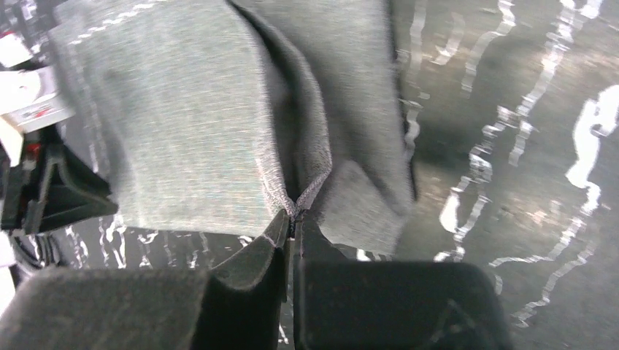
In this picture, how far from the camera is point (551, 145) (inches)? 6.7in
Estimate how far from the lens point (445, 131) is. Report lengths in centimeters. 19.4cm
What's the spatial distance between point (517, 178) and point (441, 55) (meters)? 0.084m
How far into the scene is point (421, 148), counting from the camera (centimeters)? 20.4cm
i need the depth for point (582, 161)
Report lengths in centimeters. 16.7cm
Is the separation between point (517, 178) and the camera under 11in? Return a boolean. true
